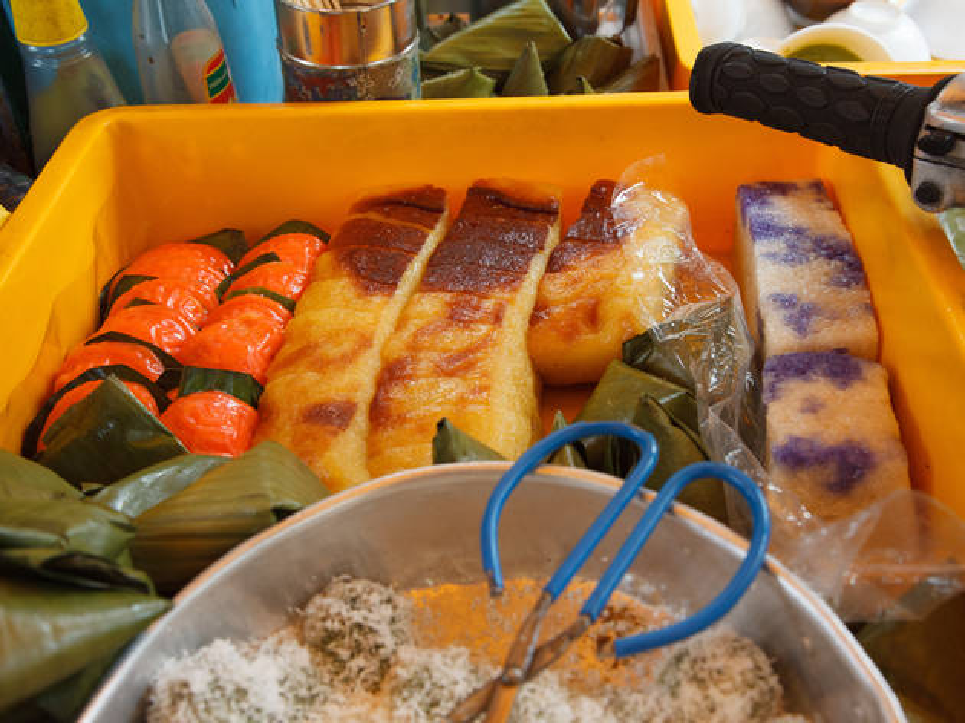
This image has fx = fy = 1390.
The banana leaf wrapper at <221, 513> — depth, in inches? Reply in plain English.
Answer: About 23.4 in.
Is it the spot at pixel <386, 588> or the yellow baked kuih at <348, 333> that's farther from the camera? Reply in plain English.
Answer: The yellow baked kuih at <348, 333> is the more distant one.
Is the camera more than 47 in away from the black rubber handlebar grip? Return a boolean.
Answer: false
